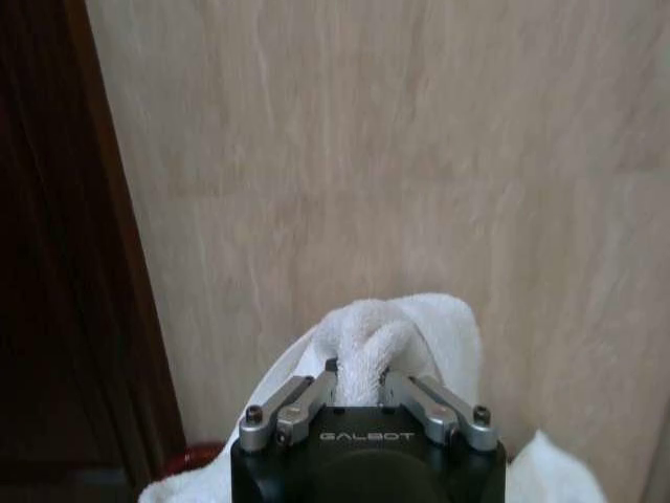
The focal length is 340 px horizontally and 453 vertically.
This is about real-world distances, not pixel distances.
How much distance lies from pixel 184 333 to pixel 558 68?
0.38 m

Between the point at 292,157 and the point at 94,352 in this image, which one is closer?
the point at 292,157

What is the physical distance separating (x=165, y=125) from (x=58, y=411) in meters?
0.49

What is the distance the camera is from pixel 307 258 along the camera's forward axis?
0.31m

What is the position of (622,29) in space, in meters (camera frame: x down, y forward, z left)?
(-0.121, 0.243, -0.204)

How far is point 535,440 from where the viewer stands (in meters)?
0.34

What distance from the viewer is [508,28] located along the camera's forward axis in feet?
0.82

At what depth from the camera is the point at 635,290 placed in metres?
0.29

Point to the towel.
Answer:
[393,335]

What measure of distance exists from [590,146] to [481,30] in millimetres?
112

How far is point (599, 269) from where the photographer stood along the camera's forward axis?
0.29 metres

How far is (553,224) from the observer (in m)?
0.28

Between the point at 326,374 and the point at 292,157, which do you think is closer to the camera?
the point at 326,374

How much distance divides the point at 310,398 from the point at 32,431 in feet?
2.22

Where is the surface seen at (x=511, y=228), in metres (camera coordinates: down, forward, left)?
(-0.017, 0.288, -0.147)

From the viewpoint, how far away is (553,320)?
0.31 m

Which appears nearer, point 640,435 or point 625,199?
point 625,199

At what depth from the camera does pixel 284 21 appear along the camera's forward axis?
261 millimetres
